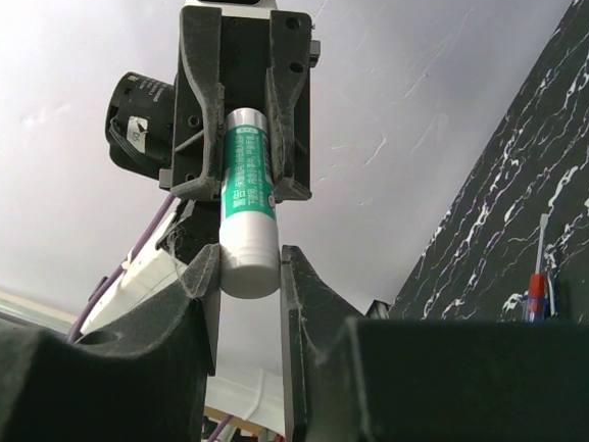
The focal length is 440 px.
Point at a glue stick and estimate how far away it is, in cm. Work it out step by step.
Position in the image: (248, 225)
Opposite edges: (222, 204), (274, 202)
Span in pixels = √((274 - 222)² + (204 - 202)²) = 52 px
Real span ≈ 1.8 cm
Depth = focal length × real span / span in pixels = 440 × 1.8 / 52 = 15.2 cm
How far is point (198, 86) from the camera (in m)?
0.20
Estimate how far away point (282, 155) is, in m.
0.17
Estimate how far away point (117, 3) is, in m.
0.69
